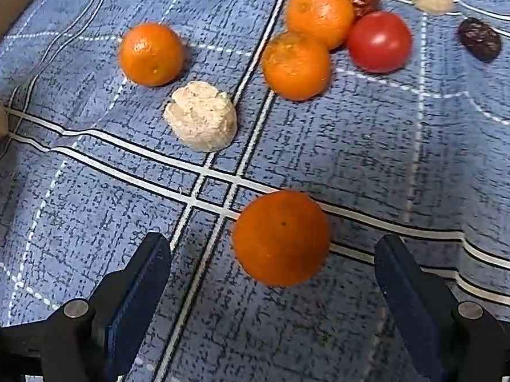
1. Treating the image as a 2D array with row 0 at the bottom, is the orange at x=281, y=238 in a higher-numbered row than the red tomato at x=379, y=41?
no
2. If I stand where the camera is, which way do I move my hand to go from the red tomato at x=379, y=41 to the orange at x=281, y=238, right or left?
left
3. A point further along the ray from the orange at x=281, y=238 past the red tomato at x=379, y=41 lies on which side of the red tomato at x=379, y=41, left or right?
right
